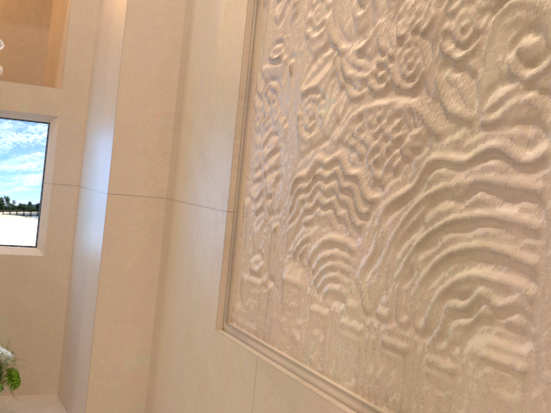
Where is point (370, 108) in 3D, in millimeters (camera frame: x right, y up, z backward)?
(142, 146, -1142)

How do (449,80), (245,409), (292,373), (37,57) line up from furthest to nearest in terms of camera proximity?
(37,57)
(245,409)
(292,373)
(449,80)

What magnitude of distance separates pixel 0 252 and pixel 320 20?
1271 millimetres

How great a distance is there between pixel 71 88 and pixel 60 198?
318 mm

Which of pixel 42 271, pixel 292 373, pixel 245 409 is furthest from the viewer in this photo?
pixel 42 271

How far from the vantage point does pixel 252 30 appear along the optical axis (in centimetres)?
156

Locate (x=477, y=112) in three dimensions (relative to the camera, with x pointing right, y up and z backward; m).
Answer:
(0.25, 0.11, -0.93)

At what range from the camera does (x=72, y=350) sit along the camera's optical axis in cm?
211

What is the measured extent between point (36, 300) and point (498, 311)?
5.34ft

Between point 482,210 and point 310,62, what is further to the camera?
point 310,62

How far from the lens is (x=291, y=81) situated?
1399 mm

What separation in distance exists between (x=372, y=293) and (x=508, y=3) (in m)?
0.45

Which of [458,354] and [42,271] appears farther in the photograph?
[42,271]

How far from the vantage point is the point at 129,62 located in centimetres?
189

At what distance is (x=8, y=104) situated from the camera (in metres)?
2.13

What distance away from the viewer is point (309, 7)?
53.4 inches

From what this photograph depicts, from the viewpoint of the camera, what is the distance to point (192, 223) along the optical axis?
1755mm

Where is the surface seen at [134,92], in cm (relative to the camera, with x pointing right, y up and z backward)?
(-35, 28, -190)

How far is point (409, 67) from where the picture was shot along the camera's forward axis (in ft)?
3.49

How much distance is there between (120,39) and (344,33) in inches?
32.9

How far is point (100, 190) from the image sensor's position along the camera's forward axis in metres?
1.97

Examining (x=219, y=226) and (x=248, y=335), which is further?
(x=219, y=226)

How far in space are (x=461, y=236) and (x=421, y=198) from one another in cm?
9
